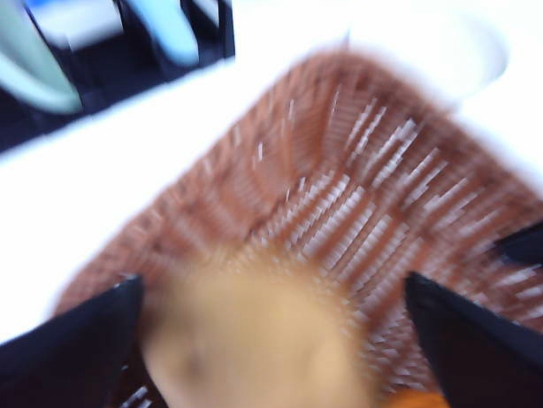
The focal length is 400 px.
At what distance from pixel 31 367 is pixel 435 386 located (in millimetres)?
231

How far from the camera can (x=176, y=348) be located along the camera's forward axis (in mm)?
180

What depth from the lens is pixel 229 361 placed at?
7.05 inches

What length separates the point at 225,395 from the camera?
173 millimetres

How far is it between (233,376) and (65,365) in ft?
0.33

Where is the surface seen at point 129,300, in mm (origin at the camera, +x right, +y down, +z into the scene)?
(-40, 27, 115)

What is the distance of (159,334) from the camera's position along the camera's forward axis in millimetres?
183

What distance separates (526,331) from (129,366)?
0.25m

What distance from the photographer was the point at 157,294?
195mm

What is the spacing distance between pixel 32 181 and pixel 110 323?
374 mm

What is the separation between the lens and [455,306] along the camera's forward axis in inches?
4.05

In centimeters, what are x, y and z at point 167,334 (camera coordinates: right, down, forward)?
(-4.7, 5.9, 18.3)

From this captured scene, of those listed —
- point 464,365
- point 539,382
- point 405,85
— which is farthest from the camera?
point 405,85

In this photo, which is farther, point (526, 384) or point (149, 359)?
point (149, 359)

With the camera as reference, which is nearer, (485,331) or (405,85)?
(485,331)

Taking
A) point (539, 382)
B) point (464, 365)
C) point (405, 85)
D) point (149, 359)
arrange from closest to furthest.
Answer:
1. point (539, 382)
2. point (464, 365)
3. point (149, 359)
4. point (405, 85)

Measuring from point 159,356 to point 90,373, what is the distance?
0.09m

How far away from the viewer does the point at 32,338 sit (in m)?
0.09

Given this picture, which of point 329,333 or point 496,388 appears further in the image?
point 329,333

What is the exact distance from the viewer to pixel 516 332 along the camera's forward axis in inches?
3.55

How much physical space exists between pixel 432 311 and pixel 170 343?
11.9 centimetres

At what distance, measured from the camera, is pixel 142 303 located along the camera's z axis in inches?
5.09

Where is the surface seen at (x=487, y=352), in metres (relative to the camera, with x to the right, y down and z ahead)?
(0.048, 0.033, 0.089)
